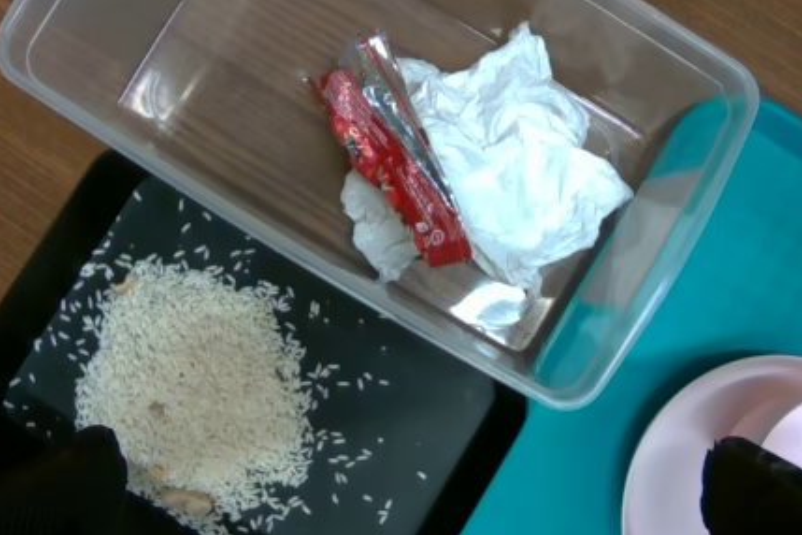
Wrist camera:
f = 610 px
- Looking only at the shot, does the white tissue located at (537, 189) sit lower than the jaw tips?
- Nope.
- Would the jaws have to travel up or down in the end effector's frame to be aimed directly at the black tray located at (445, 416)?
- For pointing at the black tray located at (445, 416), the required vertical shift in the tool frame is down.
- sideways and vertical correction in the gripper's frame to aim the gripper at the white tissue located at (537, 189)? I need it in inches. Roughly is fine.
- In the gripper's own frame, pointing the fingers straight at the white tissue located at (537, 189) calls for a shift of 3 inches right and 2 inches down.
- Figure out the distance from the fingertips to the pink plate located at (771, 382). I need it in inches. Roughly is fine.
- 14 inches.
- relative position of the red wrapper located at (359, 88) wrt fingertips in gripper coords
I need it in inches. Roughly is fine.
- 1 inch left / 0 inches up / 10 inches forward.
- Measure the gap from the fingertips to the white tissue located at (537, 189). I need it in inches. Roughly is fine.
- 11 inches.
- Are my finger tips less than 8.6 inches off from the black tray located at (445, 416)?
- Nope.
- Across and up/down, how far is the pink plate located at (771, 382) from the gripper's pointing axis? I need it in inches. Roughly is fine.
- To center the pink plate located at (771, 382) on the tool axis, the gripper moves 8 inches right and 6 inches down.
